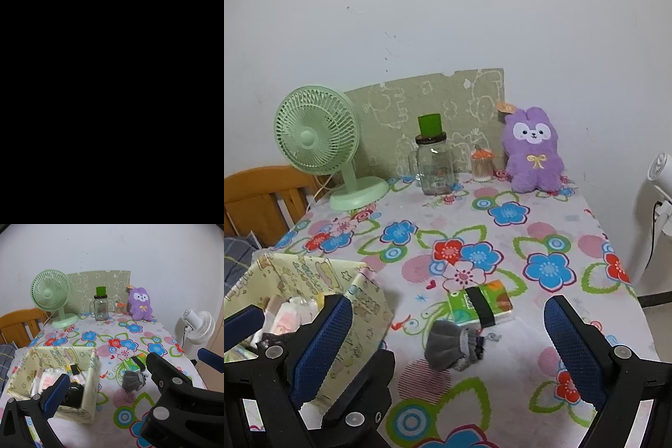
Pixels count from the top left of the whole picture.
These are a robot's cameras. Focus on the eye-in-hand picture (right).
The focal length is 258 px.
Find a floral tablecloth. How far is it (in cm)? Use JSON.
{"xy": [492, 233], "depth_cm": 45.2}
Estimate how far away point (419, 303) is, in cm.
34.1
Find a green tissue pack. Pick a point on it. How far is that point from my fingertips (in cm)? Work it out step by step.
Where the fingertips would meet: pixel (449, 298), depth ≈ 12.9 cm
Green tissue pack: pixel (483, 302), depth ≈ 29.7 cm
Forward = object depth - fingertip depth = 29.7 - 12.9 = 16.8 cm
Right of the fingertips ≈ 4.2 cm
Down from the fingertips ≈ 5.4 cm
Total distance = √(forward² + right² + down²) = √(16.8² + 4.2² + 5.4²) = 18.1 cm
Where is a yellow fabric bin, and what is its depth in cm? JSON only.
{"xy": [361, 312], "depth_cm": 24.9}
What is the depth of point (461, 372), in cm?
24.7
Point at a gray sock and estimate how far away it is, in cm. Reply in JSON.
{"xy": [454, 344], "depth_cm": 24.3}
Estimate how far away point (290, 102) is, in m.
0.433
